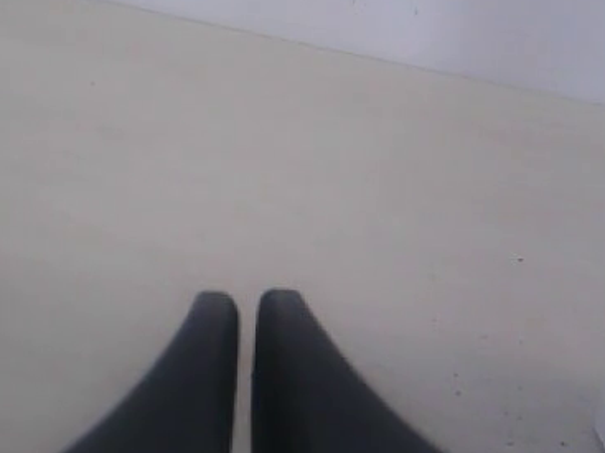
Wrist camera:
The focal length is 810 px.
| depth to pixel [360, 244] | 16.8 inches |
| depth to pixel [426, 15] | 25.2 inches |
| depth to pixel [378, 33] | 25.5 inches |
| depth to pixel [475, 257] | 17.4 inches |
| depth to pixel [12, 9] | 22.4 inches |
